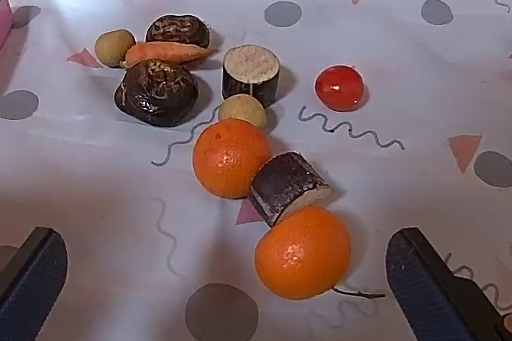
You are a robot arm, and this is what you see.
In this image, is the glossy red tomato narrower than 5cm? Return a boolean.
true
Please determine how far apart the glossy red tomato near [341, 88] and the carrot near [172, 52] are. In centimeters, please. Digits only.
10.8
